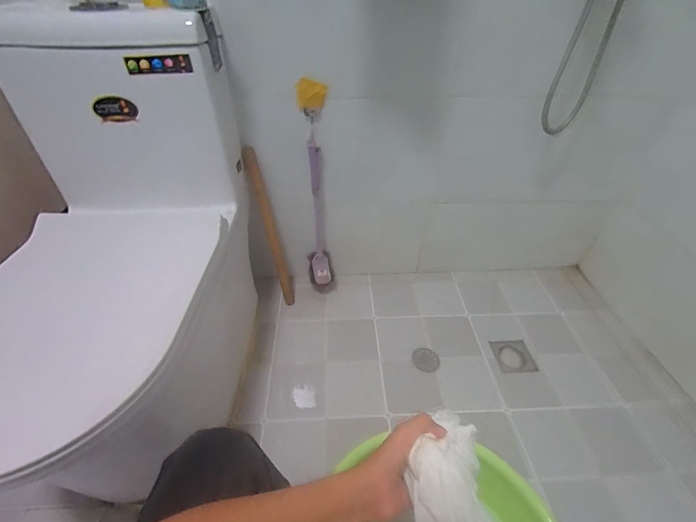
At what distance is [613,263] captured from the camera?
1074 millimetres

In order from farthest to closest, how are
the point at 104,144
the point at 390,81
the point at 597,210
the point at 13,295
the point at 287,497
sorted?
the point at 597,210 > the point at 390,81 > the point at 104,144 > the point at 13,295 > the point at 287,497

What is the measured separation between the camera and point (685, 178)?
0.947 metres

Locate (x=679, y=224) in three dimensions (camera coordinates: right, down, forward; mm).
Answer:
(972, -108, 956)

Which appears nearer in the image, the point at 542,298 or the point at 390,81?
the point at 390,81

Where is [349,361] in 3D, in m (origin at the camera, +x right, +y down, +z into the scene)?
(0.004, 0.273, 0.889)

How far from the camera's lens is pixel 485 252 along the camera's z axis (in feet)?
3.602

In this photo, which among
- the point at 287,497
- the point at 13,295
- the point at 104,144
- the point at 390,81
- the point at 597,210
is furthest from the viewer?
the point at 597,210

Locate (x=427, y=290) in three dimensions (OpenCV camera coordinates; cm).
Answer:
(26.3, 9.9, 108.1)

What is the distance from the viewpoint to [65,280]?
641 millimetres

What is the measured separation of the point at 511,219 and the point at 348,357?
2.165ft

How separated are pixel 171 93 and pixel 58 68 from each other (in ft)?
0.551

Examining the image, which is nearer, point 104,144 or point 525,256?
point 104,144

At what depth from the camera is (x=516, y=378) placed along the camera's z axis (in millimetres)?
866

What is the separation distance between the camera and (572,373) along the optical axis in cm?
86.8

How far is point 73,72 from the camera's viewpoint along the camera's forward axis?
557mm

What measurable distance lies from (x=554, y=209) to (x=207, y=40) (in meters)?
1.023

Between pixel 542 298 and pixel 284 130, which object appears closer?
pixel 284 130

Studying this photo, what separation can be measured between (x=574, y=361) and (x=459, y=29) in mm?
885

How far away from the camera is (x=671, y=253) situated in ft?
3.185

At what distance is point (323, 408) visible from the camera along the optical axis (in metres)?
0.802

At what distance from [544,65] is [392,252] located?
62.6 centimetres

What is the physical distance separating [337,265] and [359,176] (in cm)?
31.8
